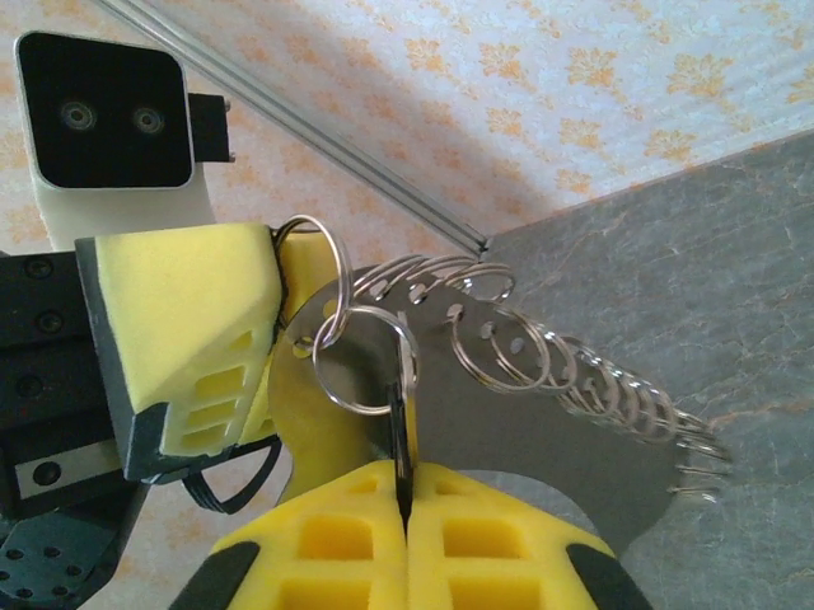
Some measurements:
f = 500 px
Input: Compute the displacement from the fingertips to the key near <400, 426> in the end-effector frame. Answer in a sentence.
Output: Go 2 millimetres to the left, 18 millimetres up and 4 millimetres back.
